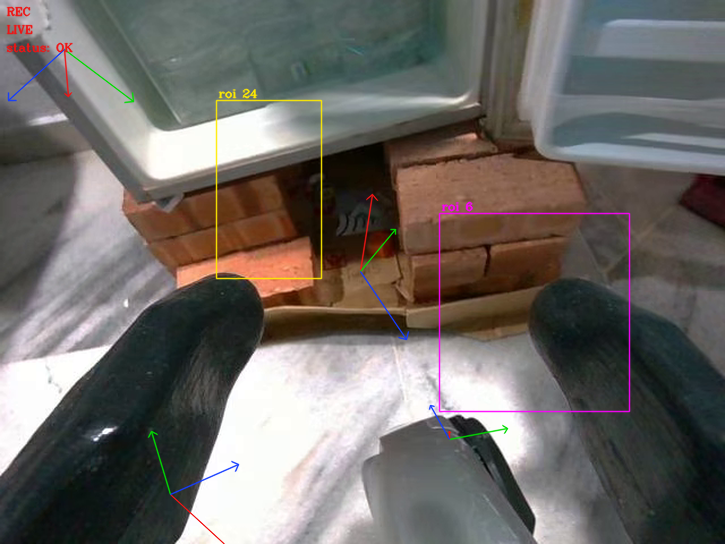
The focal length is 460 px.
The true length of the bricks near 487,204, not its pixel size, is 0.21 m.
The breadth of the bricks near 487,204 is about 0.11 m.
